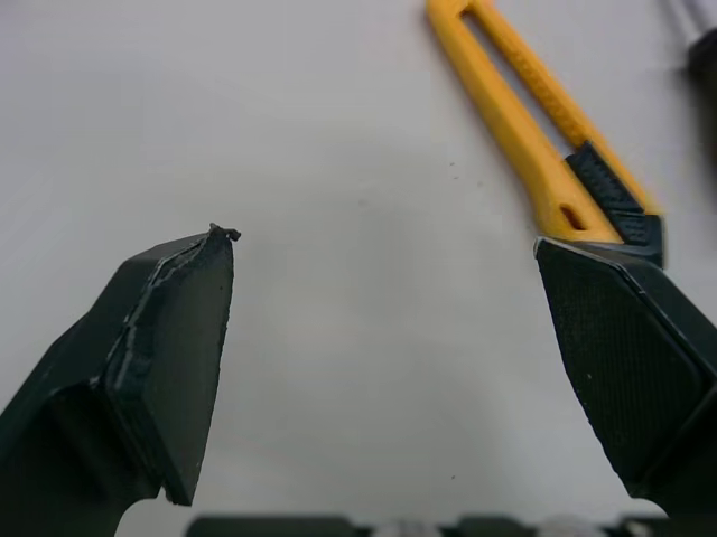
Operator: Guess how far the spot at <454, 36> is from the lens. [centimeters] Round it.
Robot: 16
Operator: Say the depth of the spot at <672, 517>. [centimeters] Round it.
Robot: 6
Operator: What depth does the camera see the spot at <224, 307> at? [centimeters] Round it.
Robot: 9
